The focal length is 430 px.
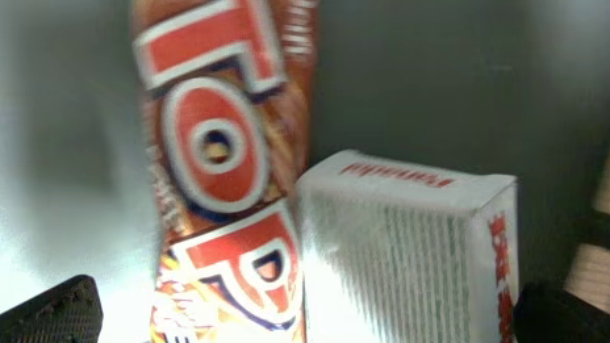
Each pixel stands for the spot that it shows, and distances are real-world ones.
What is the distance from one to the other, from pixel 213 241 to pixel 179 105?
3.3cm

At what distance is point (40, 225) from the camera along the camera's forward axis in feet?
0.394

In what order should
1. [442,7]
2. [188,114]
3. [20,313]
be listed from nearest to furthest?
[20,313], [188,114], [442,7]

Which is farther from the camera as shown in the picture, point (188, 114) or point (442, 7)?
point (442, 7)

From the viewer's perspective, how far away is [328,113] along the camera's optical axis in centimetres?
12.0

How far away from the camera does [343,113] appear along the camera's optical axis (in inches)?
4.73

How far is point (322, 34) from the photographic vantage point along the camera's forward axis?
0.115 meters

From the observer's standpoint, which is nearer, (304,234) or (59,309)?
(59,309)

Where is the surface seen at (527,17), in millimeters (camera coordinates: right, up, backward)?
(65, 45, -121)

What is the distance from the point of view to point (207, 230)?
0.340 ft

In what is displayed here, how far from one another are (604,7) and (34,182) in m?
0.172

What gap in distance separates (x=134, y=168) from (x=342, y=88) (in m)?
0.063

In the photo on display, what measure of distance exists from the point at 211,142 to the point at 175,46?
23 millimetres

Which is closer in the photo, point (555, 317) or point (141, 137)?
point (555, 317)

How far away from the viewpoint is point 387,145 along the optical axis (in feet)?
0.406

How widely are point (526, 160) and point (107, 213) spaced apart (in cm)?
12.5

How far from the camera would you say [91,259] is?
124 mm

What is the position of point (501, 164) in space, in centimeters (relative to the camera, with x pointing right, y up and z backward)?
(6.0, 0.2, -12.9)

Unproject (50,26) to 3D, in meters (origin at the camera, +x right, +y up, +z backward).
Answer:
(-0.068, 0.039, -0.112)

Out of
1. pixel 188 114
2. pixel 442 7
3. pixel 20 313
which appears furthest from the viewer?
pixel 442 7

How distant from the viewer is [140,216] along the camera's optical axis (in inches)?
4.84

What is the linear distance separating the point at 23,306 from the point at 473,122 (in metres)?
0.118

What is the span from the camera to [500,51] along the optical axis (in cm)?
12.2
